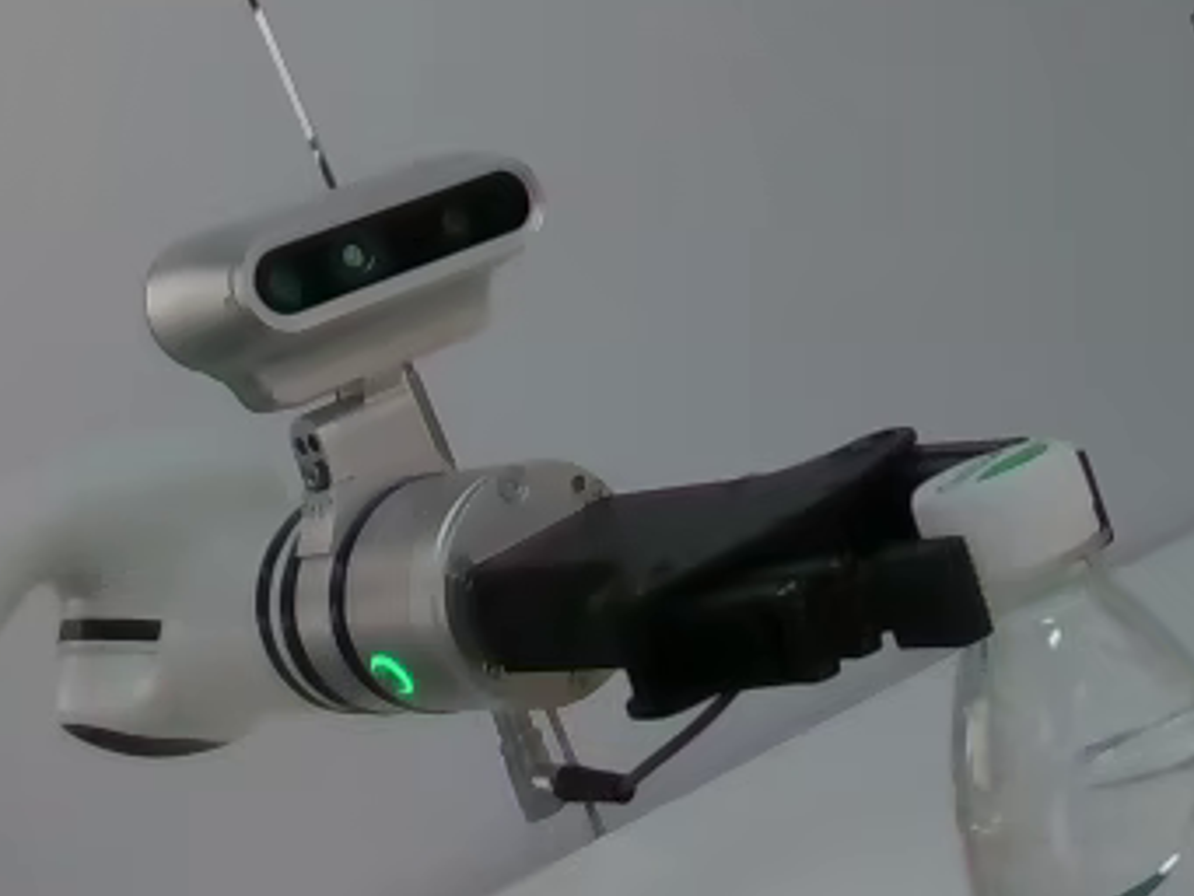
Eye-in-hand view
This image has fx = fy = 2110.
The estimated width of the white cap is 3.0cm.
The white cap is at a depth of 39.2cm.
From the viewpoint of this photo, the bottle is 38.1cm away.
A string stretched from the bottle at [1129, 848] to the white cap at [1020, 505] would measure 6.3cm.
